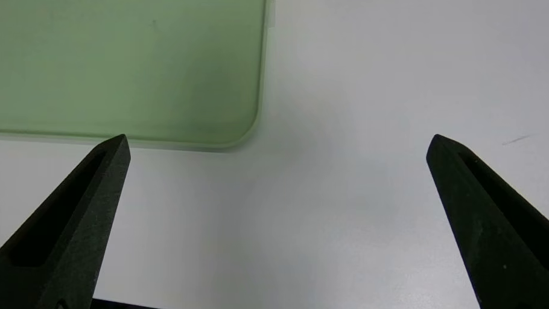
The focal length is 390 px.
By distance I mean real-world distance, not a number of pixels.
(1) If I drew a straight line from the spot at pixel (303, 247) to the spot at pixel (332, 282), how long would it be?
Solution: 1.4 in
(2) If I drew a straight line from the spot at pixel (100, 119) to the spot at pixel (475, 20), how long would it be?
Solution: 13.1 in
(3) If I drew a straight line from the spot at pixel (495, 243) to the spot at pixel (485, 11), how long would it be?
Solution: 11.7 in
(4) If you measured from the camera, would the spot at pixel (495, 243) or the spot at pixel (485, 11) be closer?
Solution: The spot at pixel (495, 243)
